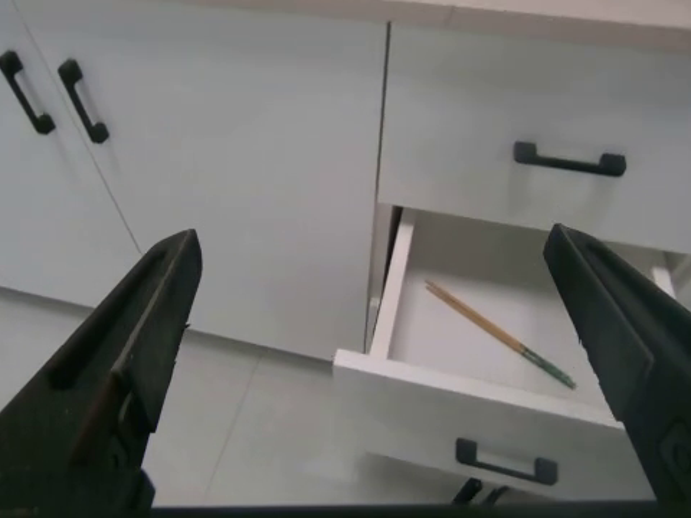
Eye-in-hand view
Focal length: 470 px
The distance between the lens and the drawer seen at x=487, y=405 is 40.2cm.
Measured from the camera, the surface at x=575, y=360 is 58.2cm away.
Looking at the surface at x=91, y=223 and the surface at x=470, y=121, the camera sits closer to the surface at x=470, y=121.
